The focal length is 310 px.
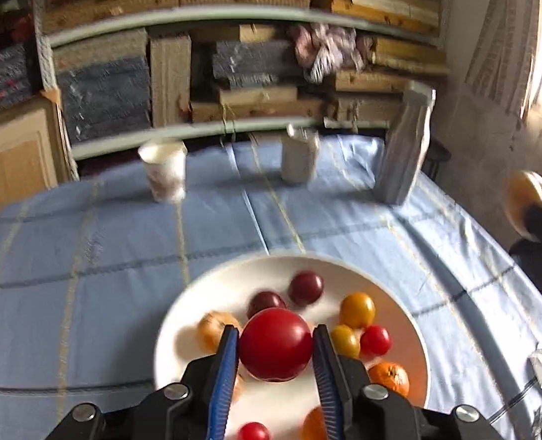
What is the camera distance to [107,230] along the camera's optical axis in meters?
0.419

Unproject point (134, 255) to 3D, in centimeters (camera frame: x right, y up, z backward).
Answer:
(-18.3, -4.4, -38.2)

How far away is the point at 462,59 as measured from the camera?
124.2 cm

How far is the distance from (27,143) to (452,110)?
206.6 centimetres

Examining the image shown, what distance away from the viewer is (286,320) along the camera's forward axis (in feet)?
0.367

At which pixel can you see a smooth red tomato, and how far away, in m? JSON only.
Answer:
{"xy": [274, 351], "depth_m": 0.103}

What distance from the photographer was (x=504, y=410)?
0.221m

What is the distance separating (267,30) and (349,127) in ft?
2.001

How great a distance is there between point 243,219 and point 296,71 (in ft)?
3.489

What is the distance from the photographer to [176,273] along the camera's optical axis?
36.3 centimetres

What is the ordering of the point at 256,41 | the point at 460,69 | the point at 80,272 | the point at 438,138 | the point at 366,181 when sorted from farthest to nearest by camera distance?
1. the point at 438,138
2. the point at 460,69
3. the point at 256,41
4. the point at 366,181
5. the point at 80,272

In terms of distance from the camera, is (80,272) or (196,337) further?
(80,272)

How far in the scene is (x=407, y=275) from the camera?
1.252 ft

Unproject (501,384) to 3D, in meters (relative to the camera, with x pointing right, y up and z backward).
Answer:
(0.274, -0.183, -0.245)

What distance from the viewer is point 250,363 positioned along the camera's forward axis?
10.6cm

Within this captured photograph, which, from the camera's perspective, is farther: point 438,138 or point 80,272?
point 438,138

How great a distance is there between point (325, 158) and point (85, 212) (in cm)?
47.1

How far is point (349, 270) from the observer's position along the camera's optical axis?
1.102 feet
